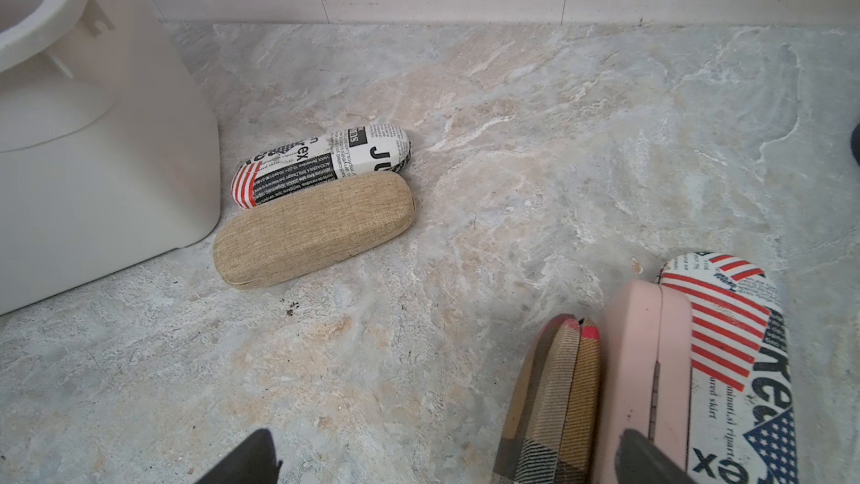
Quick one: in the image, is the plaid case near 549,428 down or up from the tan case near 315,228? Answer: down
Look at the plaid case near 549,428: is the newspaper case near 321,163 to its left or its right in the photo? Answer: left
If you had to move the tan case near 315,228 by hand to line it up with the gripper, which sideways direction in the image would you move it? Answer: right
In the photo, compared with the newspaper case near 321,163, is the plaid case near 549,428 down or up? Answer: down
